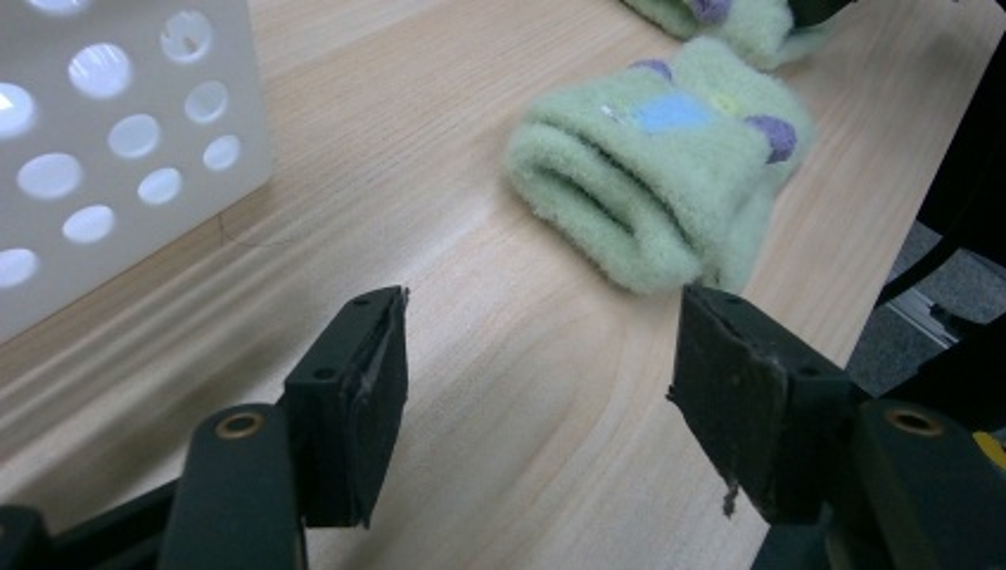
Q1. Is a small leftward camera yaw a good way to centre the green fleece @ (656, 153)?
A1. No

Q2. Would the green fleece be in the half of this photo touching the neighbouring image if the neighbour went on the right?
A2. Yes

